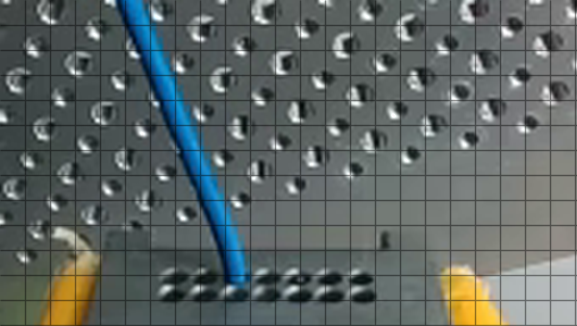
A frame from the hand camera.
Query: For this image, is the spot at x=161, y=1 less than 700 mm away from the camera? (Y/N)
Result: Y
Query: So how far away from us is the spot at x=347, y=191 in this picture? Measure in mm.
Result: 341 mm
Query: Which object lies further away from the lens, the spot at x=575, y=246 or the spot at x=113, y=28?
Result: the spot at x=575, y=246
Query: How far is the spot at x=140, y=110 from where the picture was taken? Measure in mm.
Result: 316 mm
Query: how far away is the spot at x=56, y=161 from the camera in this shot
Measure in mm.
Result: 329 mm
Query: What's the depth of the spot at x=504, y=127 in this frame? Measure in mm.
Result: 329 mm
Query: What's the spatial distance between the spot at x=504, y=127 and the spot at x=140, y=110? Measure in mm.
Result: 116 mm
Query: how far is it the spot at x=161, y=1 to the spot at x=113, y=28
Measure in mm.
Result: 16 mm
